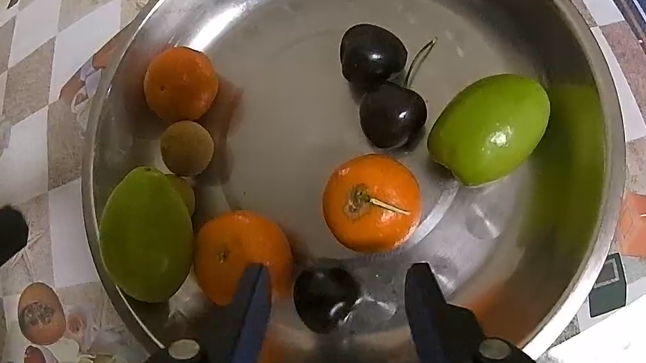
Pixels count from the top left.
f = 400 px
Checking the green fruit at (487, 130) against the dark cherry at (393, 113), the one with less depth is the green fruit.
To grasp the dark cherry at (393, 113), the gripper must open about 2.7 centimetres.
Measured from the camera, the metal bowl at (517, 248) is 15.3 centimetres away.
